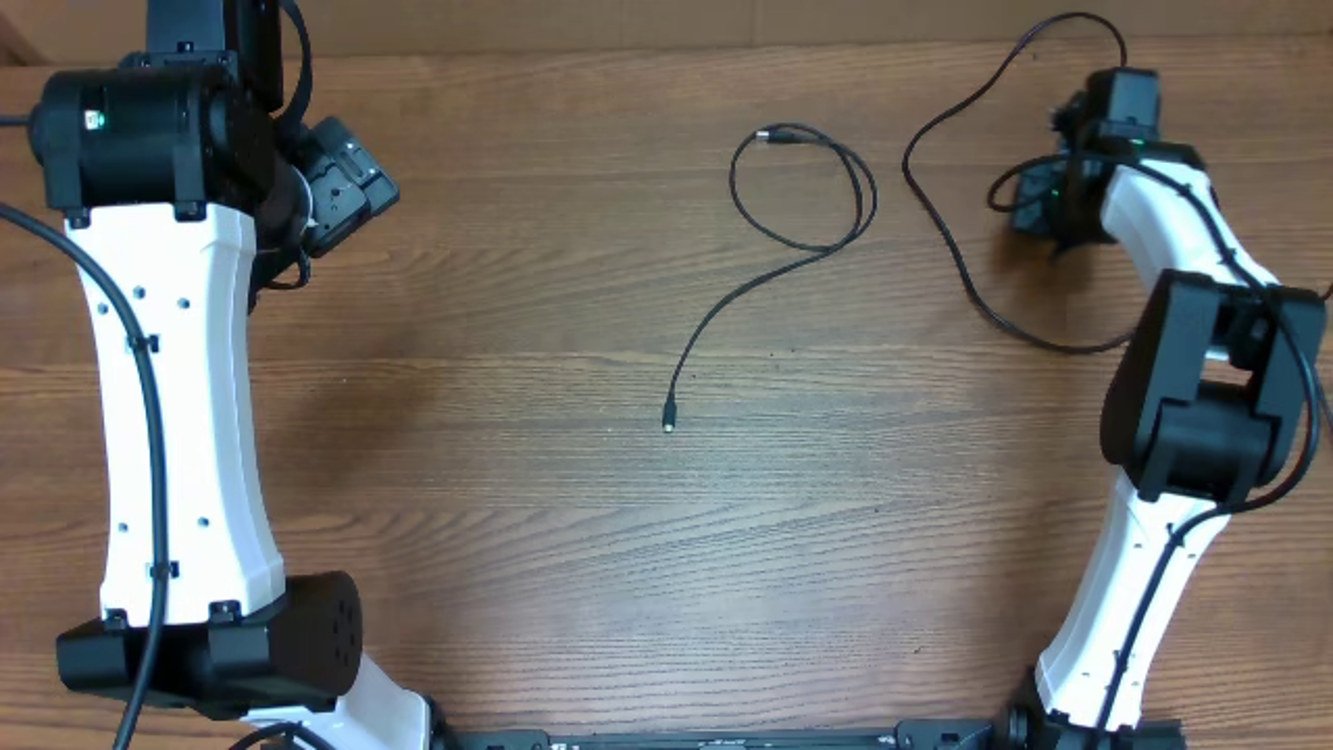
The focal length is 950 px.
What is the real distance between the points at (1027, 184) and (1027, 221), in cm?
3.6
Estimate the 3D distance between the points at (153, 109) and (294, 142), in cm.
18.9
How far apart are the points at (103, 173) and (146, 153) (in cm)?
2.0
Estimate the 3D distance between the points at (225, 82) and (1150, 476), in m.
0.55
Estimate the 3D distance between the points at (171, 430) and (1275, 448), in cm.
59.1
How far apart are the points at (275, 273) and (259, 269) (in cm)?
1.0
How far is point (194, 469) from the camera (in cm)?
39.8
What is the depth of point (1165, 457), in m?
0.57
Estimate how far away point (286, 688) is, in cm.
43.0
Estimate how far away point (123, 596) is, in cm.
39.7
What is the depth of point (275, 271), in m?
0.57
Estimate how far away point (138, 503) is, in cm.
39.6
